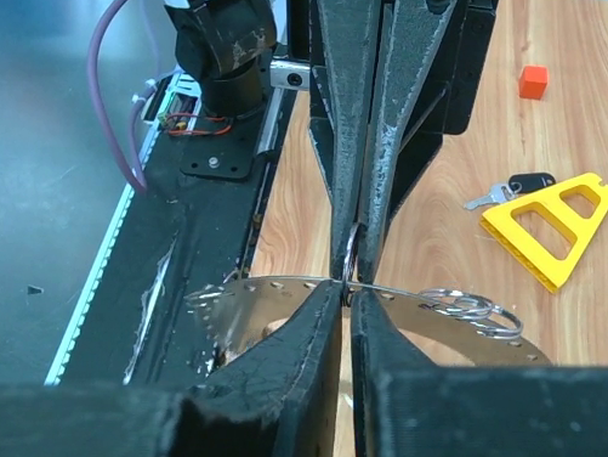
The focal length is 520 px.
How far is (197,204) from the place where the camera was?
0.519 meters

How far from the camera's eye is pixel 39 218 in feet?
1.727

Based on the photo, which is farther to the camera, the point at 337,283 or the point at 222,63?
the point at 222,63

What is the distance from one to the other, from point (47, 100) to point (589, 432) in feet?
2.192

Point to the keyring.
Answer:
[350, 254]

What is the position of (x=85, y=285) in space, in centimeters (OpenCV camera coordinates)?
(-19.1, 5.0, 48.5)

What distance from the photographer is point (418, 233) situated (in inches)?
19.02

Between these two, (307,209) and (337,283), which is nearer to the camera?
(337,283)

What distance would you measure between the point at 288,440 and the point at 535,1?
73.1cm

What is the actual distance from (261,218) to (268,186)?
0.037m

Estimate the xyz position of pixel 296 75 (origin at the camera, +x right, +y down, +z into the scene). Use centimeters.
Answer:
(-0.2, -5.9, 20.3)

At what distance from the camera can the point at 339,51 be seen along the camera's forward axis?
0.470 feet

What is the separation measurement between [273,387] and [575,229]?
453mm

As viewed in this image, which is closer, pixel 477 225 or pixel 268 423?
pixel 268 423

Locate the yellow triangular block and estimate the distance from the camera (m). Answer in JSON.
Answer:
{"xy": [552, 220], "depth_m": 0.469}

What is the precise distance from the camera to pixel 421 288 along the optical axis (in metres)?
0.454

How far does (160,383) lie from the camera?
43.4cm

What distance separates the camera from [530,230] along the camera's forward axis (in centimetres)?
47.3

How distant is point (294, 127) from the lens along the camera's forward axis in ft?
1.850

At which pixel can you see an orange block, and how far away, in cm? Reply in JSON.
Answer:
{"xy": [533, 80], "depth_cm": 54.2}
